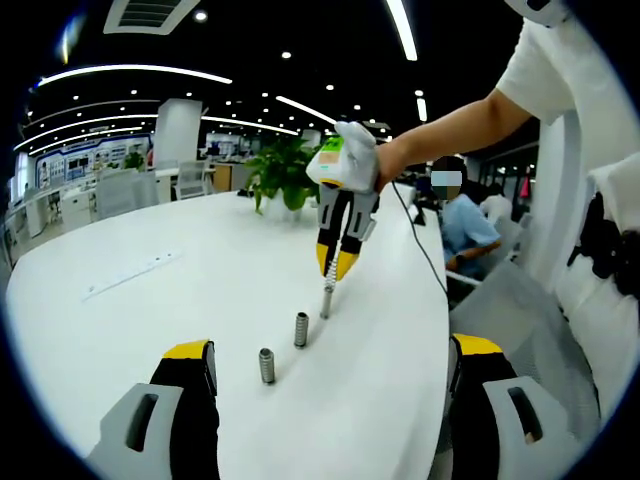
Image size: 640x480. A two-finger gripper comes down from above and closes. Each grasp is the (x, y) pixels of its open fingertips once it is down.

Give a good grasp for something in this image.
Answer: [[282, 340], [317, 324]]

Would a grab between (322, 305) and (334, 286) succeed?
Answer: Yes

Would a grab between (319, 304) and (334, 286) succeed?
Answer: Yes

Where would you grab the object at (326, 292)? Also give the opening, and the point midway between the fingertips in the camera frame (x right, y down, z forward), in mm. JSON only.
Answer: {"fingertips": [[313, 293], [340, 297]], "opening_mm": 42, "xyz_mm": [-2, 80, 316]}

